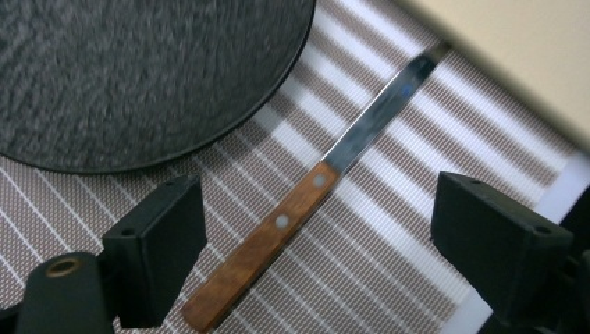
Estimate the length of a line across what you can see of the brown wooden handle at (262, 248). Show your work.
Actual span ≈ 1.7 cm
Endpoints: (247, 235), (274, 258)
Span in pixels = √((274 - 247)² + (258 - 235)²) = 35 px
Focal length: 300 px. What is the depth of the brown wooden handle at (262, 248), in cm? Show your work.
Distance = focal length · actual span / span in pixels = 300 · 1.7 / 35 = 14.6 cm
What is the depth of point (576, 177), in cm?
16.6
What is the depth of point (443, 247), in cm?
9.5
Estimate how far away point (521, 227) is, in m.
0.066
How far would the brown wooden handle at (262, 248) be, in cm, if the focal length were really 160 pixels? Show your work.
Distance = focal length · actual span / span in pixels = 160 · 1.7 / 35 = 7.8 cm
